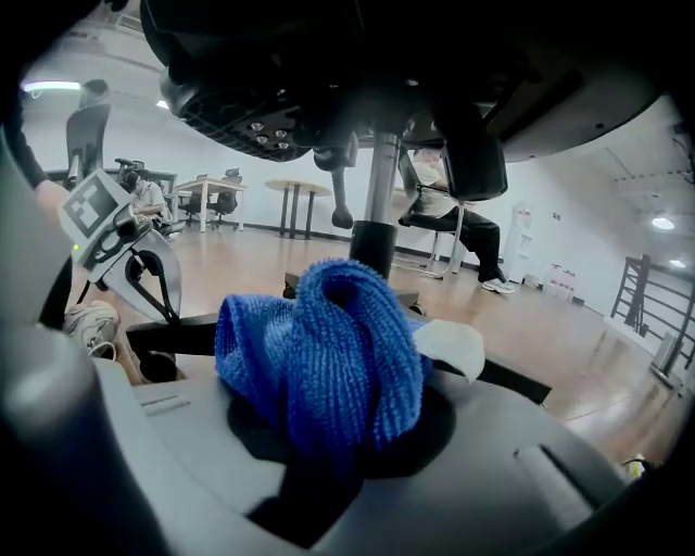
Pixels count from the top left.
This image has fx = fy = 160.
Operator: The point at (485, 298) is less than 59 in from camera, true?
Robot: Yes
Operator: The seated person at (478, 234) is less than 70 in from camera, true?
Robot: Yes
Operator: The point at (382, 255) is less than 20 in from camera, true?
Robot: Yes
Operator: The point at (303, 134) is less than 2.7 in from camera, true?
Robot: No
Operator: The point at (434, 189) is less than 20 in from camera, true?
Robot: No
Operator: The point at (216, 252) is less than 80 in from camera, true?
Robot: Yes
